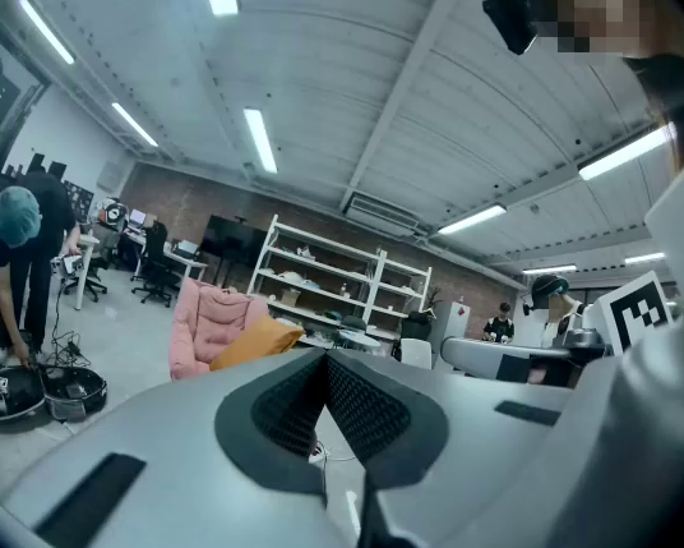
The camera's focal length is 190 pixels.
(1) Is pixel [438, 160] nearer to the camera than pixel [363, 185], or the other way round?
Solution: Pixel [438, 160]
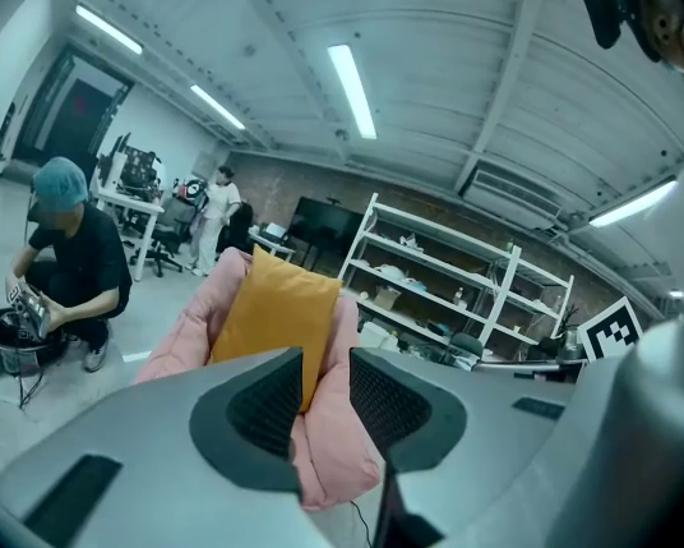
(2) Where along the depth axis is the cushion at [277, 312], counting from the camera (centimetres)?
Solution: 59 centimeters
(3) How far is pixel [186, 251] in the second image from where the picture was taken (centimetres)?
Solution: 271 centimeters
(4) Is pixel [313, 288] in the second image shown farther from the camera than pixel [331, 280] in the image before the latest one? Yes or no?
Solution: No
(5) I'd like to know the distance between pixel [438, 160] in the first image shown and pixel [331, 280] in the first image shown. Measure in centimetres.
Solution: 270 centimeters
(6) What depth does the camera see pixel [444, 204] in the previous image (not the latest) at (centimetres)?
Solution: 284 centimeters
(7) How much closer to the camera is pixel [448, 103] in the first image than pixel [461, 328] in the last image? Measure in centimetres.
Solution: 145 centimeters
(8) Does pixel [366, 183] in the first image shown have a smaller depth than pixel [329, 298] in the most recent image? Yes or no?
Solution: No
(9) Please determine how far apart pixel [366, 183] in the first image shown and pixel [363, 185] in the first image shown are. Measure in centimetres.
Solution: 12 centimeters
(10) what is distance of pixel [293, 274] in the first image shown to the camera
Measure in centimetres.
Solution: 316 centimeters
